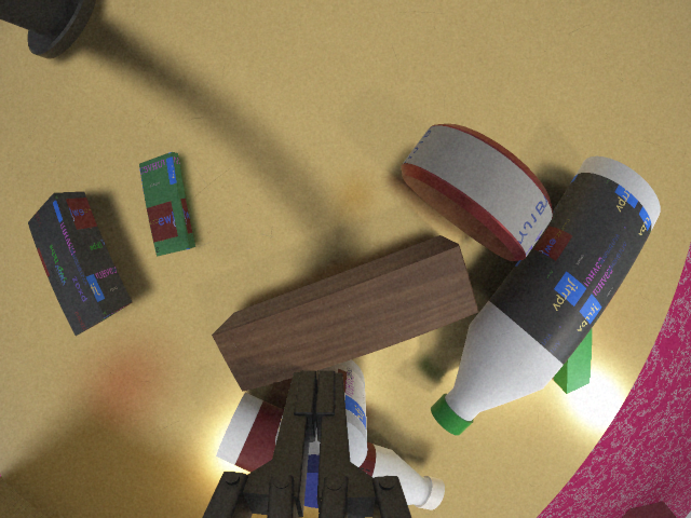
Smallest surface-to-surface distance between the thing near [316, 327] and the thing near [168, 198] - 5.6 centimeters
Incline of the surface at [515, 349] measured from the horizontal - 35°
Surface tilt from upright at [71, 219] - 0°
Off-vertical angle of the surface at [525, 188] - 84°
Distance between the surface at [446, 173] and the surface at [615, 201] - 11.6 centimeters
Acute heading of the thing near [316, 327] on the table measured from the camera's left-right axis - 21°
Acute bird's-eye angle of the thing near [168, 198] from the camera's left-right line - 79°
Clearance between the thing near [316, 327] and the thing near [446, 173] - 1.1 centimeters
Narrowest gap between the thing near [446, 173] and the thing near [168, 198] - 14.9 centimeters
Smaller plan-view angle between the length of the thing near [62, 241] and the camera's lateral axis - 64°
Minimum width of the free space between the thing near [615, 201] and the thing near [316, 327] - 1.0 centimeters
